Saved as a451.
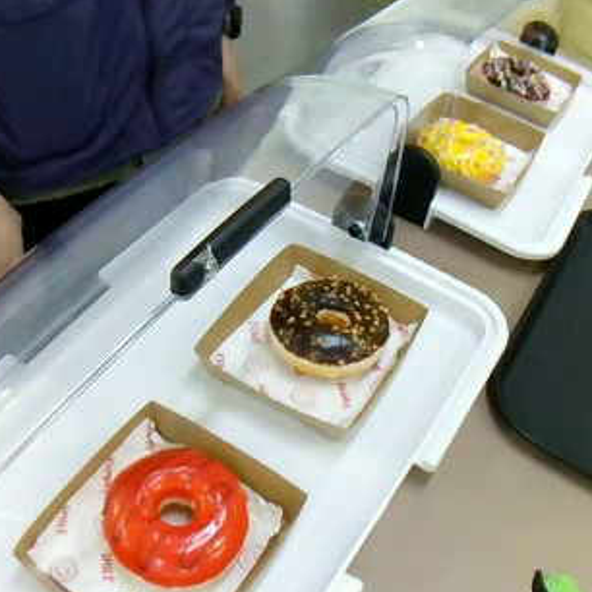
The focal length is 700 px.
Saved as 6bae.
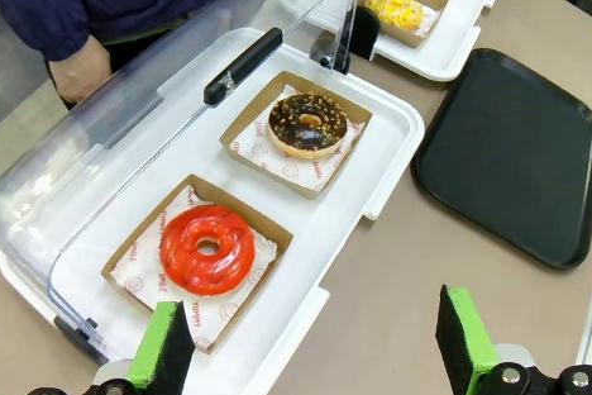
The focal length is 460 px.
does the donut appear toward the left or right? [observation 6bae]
left
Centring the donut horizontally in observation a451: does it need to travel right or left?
right
